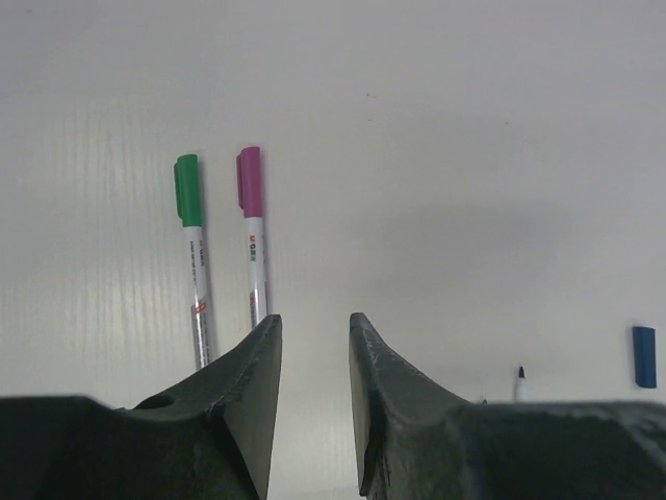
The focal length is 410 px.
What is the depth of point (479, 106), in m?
0.270
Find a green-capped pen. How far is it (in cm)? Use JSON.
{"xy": [195, 261], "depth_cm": 22.8}
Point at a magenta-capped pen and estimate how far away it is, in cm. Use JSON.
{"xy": [252, 234], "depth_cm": 23.8}
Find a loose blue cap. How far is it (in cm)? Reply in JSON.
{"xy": [644, 357], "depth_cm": 27.0}
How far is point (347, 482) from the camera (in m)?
0.245
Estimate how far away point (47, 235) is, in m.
0.226
